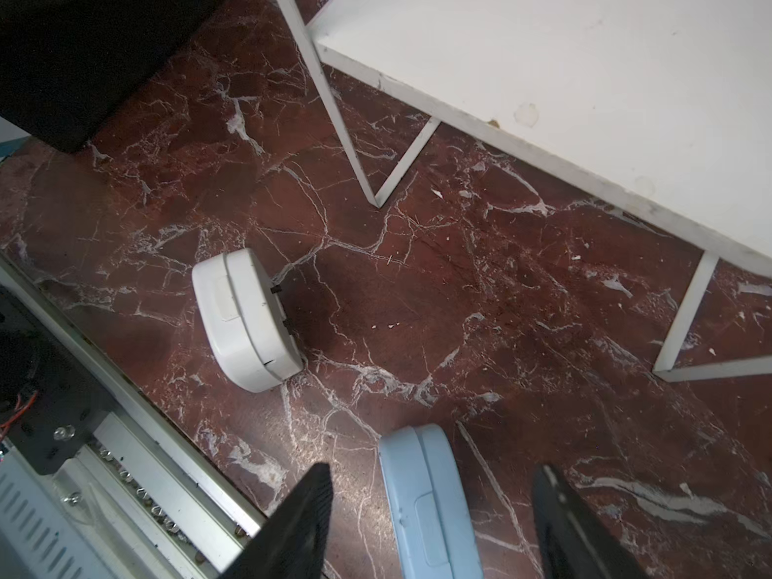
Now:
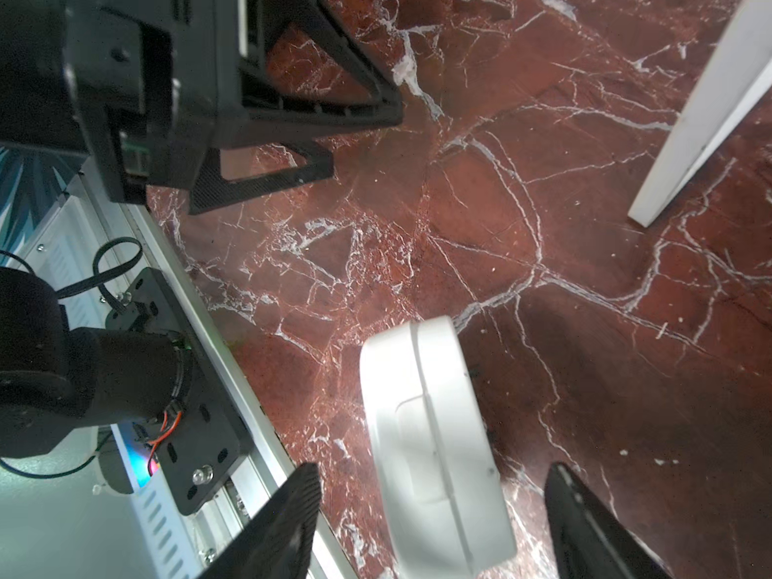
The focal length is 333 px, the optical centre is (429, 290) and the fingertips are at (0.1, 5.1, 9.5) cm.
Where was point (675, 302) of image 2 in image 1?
[394, 244]
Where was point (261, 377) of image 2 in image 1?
[121, 350]
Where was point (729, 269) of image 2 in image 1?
[417, 224]
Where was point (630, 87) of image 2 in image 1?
[370, 137]
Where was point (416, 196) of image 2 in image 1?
[247, 203]
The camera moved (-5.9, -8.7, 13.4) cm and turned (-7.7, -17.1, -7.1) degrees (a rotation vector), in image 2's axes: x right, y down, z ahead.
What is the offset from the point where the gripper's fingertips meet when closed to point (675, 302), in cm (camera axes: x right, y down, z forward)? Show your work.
Match in image 1: (394, 244)
Lens distortion: small
Without the rotation = (394, 244) rotated by (7.7, 17.1, 7.1) degrees = (504, 198)
Shift in x = 504 - 675 = -171 px
Pixels from centre = 504 - 429 = 75 px
Depth = (focal length * move right - pixels from centre * move ahead) / shift = (333 * (-5.9) - 75 * 13.4) / (-171) = (-1964.7 - 1005) / (-171) = -2969.7 / (-171) = 17.4 cm
Right of the camera = (x - centre x) * depth / focal length = (675 - 429) * 17.4 / 333 = 12.9 cm
Down from the camera = (y - centre y) * depth / focal length = (302 - 290) * 17.4 / 333 = 0.6 cm
Offset = (right, down, depth) - fingertips = (12.9, 0.6, 17.4) - (0.1, 5.1, 9.5) = (12.8, -4.5, 7.9) cm
Would the fingertips close on that exact spot? no
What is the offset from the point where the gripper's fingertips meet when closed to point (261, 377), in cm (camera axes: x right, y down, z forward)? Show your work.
Match in image 1: (121, 350)
Lens distortion: small
Without the rotation = (121, 350) rotated by (7.7, 17.1, 7.1) degrees = (269, 272)
Shift in y = 272 - 377 = -105 px
Pixels from centre = 272 - 290 = -18 px
Depth = (focal length * move down - pixels from centre * move ahead) / shift = (333 * (-8.7) - (-18) * 13.4) / (-105) = (-2897.1 - (-241.2)) / (-105) = -2655.9 / (-105) = 25.3 cm
Right of the camera: about -12.8 cm
Down from the camera: about 6.2 cm
Offset = (right, down, depth) - fingertips = (-12.8, 6.2, 25.3) - (0.1, 5.1, 9.5) = (-12.9, 1.1, 15.8) cm
Would the fingertips close on that exact spot? no
